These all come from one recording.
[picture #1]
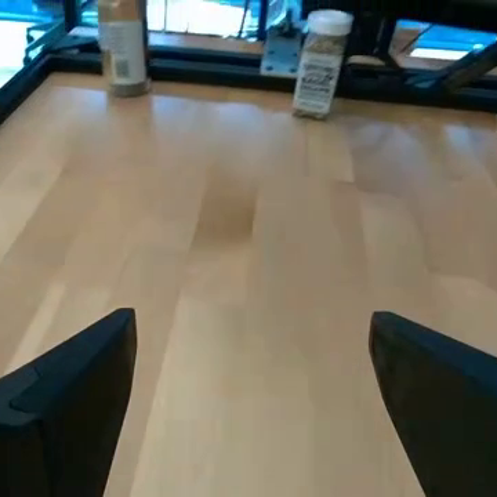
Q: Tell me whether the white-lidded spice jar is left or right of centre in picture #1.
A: Right
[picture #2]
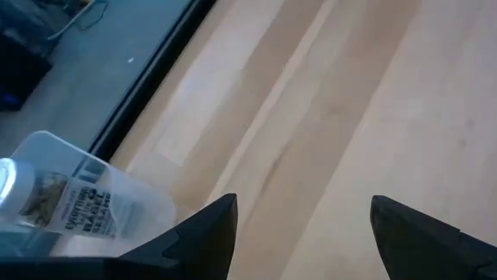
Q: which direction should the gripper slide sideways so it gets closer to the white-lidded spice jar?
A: Left
